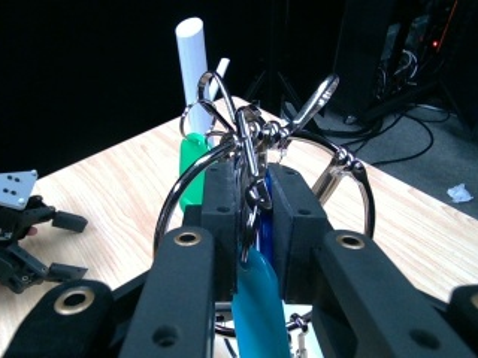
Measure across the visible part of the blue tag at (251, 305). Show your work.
True span: about 1.4 cm
Opposite edges: (232, 309), (281, 301)
Apparent span = sqrt((281 - 232)^2 + (309 - 301)^2) = 50 px
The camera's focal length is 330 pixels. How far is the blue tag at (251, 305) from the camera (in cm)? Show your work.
Distance = focal length * true span / apparent span = 330 * 1.4 / 50 = 9.2 cm
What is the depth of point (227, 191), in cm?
9.0
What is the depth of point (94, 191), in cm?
49.5
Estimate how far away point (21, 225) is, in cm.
37.3
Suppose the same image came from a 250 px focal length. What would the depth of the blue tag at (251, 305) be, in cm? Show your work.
Distance = focal length * true span / apparent span = 250 * 1.4 / 50 = 7.0 cm
